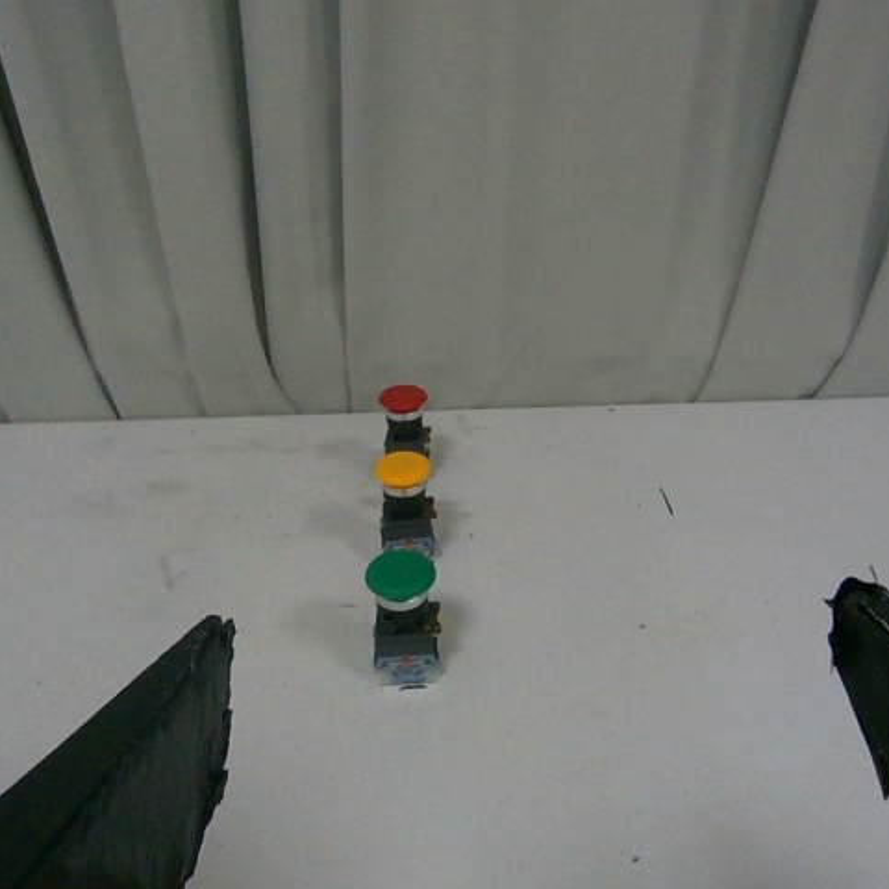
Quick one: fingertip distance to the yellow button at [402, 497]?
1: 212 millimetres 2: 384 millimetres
2: 384 millimetres
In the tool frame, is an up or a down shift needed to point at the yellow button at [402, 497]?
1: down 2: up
1: down
